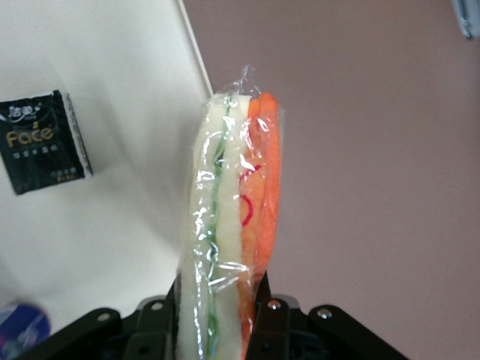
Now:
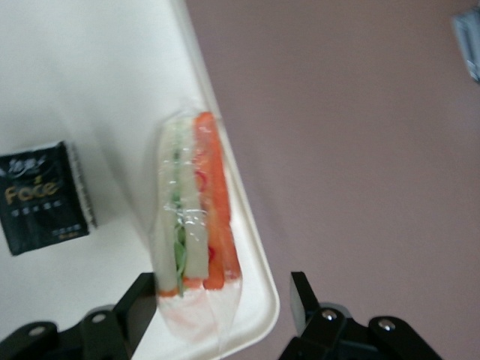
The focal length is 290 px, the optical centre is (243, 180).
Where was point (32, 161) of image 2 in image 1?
[29, 108]
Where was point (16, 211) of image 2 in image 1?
[17, 154]
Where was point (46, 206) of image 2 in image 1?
[44, 150]
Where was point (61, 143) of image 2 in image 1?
[56, 92]
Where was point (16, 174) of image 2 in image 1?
[15, 119]
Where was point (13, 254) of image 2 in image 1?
[16, 194]
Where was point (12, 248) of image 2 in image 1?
[15, 188]
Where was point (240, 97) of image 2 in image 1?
[228, 53]
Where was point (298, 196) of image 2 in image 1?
[284, 150]
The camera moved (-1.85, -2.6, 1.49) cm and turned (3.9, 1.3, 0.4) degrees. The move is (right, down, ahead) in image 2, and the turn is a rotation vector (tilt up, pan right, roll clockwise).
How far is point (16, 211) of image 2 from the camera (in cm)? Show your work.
Same point in image 1: (17, 154)
Lens distortion: small
Without the rotation = (17, 154) rotated by (-3.9, -1.3, -0.4) degrees = (7, 175)
Parallax in y = 175 − 211 = -36 px
Pixels from centre = 175 − 180 = -5 px
Depth = (focal length × move down − pixels from centre × move ahead) ÷ parallax = (290 × (-2.6) − (-5) × 1.49) ÷ (-36) = (-754 − (-7.45)) ÷ (-36) = -746.55 ÷ (-36) = 20.7 cm
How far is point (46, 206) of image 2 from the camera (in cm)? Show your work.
Same point in image 1: (44, 150)
Lens distortion: small
Without the rotation = (44, 150) rotated by (-3.9, -1.3, -0.4) degrees = (35, 171)
Parallax in y = 171 − 206 = -35 px
Pixels from centre = 171 − 180 = -9 px
Depth = (focal length × move down − pixels from centre × move ahead) ÷ parallax = (290 × (-2.6) − (-9) × 1.49) ÷ (-35) = (-754 − (-13.41)) ÷ (-35) = -740.59 ÷ (-35) = 21.2 cm
